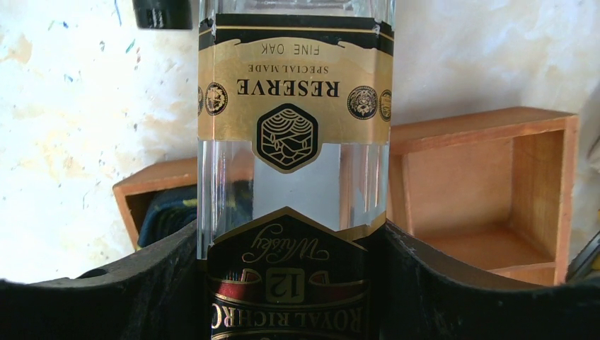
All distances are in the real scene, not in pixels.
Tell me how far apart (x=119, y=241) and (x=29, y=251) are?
8.4 centimetres

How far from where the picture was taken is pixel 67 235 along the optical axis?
0.824ft

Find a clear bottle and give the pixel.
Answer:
(293,177)

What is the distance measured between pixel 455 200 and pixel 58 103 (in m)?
0.29

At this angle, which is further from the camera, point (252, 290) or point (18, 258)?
point (18, 258)

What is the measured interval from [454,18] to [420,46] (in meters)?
0.03

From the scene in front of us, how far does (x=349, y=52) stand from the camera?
0.290 ft

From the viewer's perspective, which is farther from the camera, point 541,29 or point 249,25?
point 541,29

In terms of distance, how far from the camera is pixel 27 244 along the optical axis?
25.6 centimetres

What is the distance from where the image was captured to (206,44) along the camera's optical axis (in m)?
0.09

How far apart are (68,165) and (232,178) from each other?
211 millimetres

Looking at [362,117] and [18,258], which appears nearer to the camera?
[362,117]

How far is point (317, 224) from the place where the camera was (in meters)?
0.09

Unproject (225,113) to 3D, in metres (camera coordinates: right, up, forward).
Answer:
(-0.022, 0.017, 0.090)

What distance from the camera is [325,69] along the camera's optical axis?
8.8cm

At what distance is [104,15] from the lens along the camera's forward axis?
19.7 centimetres

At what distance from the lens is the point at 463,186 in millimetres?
215

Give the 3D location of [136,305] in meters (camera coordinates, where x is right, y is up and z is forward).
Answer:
(-0.035, -0.028, 0.065)
